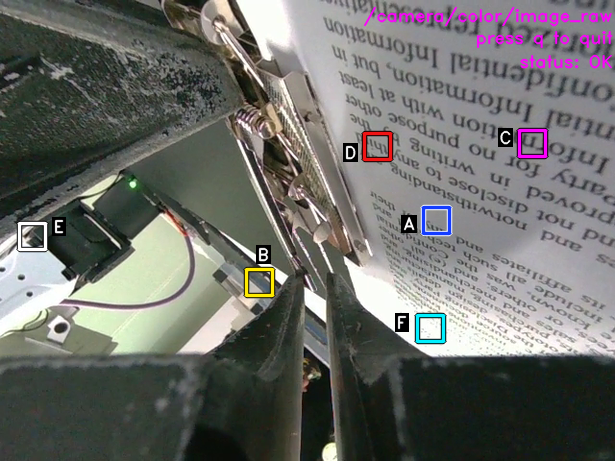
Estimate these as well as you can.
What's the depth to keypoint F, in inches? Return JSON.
{"estimate_in": 5.1}
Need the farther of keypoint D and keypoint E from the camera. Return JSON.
{"estimate": "keypoint E"}
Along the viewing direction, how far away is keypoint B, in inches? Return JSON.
{"estimate_in": 18.7}
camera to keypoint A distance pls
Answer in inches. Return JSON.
{"estimate_in": 3.0}
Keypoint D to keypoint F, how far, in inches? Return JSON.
{"estimate_in": 3.1}
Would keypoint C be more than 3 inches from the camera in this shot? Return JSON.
{"estimate": false}
